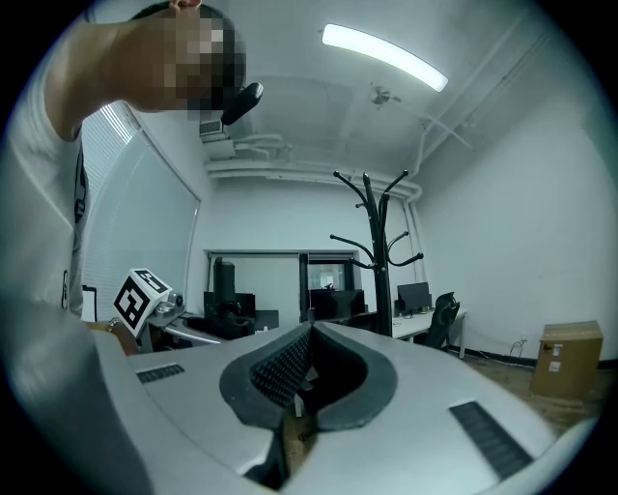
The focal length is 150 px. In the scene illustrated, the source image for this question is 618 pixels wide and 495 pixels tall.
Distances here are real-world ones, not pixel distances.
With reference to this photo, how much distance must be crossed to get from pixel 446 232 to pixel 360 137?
2194 millimetres

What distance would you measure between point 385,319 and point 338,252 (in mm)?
1874

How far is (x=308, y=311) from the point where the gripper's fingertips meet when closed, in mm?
1824

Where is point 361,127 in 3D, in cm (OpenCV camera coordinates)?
(81.4, -195.5, 192.0)

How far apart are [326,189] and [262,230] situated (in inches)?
51.08

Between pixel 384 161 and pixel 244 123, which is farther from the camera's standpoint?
pixel 384 161

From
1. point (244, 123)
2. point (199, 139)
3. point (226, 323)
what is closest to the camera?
point (226, 323)

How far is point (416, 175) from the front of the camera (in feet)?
8.267

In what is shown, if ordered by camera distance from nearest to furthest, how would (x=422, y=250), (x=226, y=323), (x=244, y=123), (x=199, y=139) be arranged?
(x=226, y=323), (x=199, y=139), (x=244, y=123), (x=422, y=250)

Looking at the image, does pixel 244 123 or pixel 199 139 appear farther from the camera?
pixel 244 123

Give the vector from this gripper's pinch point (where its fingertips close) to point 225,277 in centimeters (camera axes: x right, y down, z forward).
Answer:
(-13.2, -0.2, 10.4)

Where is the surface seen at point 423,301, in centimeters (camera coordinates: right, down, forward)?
(179.5, 88.2, 192.5)

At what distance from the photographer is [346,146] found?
226.7 centimetres

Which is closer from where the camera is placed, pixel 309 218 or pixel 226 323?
pixel 226 323

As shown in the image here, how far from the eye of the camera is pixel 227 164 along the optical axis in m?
1.790

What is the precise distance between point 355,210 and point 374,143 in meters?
1.315

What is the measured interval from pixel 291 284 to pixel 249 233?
3.198ft

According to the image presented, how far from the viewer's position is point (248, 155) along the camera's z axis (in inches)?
76.55

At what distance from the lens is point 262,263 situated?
2.078 meters

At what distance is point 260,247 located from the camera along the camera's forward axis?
2019mm

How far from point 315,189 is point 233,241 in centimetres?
156.4

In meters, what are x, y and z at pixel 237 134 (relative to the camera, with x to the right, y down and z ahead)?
(-1.237, -1.845, 1.899)

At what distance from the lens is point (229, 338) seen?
171mm

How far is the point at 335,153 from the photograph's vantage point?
2.379m

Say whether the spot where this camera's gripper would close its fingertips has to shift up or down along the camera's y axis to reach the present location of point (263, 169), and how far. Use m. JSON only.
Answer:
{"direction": "up", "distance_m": 1.199}

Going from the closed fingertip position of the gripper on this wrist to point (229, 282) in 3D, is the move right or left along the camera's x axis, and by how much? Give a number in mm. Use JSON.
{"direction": "left", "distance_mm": 128}

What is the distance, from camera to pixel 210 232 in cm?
195.1
